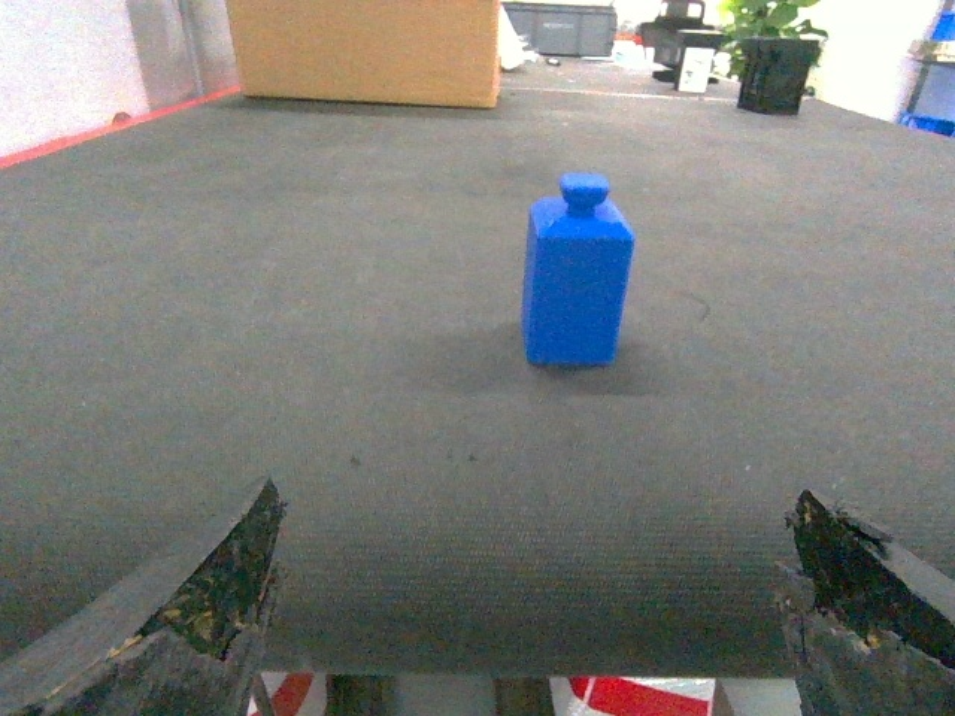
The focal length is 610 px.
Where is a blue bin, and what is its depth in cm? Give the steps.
Position in the image: (582, 242)
Edges: (571, 364), (586, 175)
Size in pixels = √((586 − 571)² + (364 − 175)²) = 190 px
Real size ≈ 9.3 cm
Distance from the camera = focal length × real size / size in pixels = 610 × 9.3 / 190 = 29.9 cm
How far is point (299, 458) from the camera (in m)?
0.248
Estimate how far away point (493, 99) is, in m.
1.092
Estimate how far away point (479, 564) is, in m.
0.217
